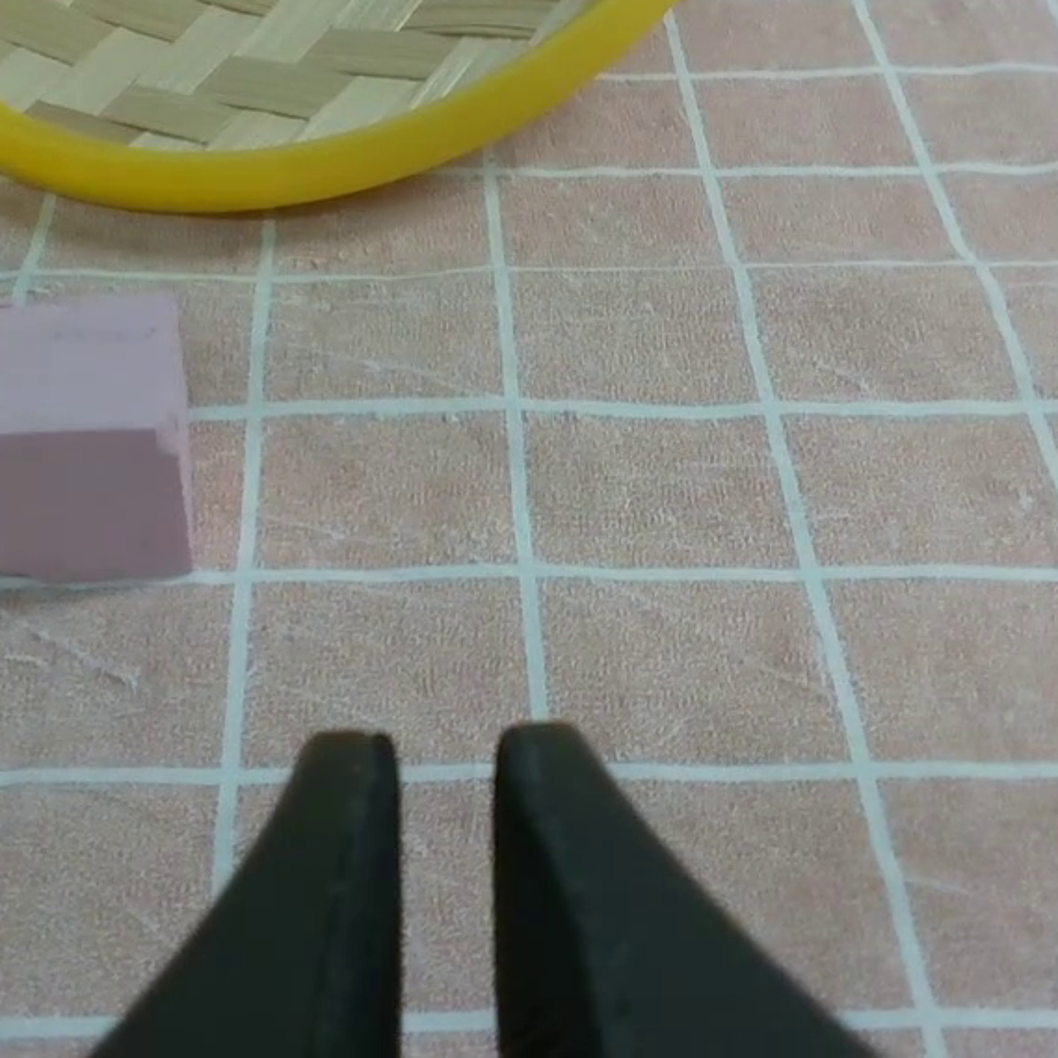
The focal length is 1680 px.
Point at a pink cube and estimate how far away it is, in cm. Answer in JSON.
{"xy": [75, 376], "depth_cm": 27.0}
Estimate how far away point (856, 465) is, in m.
0.304
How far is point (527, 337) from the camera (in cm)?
32.9
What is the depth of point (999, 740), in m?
0.260
